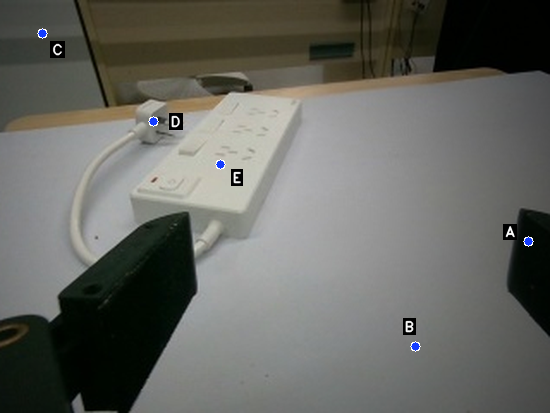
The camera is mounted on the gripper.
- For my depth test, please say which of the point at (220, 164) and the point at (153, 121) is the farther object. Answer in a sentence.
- Out of the point at (220, 164) and the point at (153, 121), the one further from the camera is the point at (153, 121).
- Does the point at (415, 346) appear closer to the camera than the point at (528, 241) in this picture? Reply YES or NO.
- NO.
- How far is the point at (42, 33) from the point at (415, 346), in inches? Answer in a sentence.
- Taking depth into account, the point at (42, 33) and the point at (415, 346) are 55.6in apart.
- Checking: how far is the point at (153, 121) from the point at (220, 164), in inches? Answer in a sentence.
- The segment joining the point at (153, 121) and the point at (220, 164) has a length of 4.3in.
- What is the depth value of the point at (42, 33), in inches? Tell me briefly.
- The point at (42, 33) lies at roughly 47.5in from the camera.
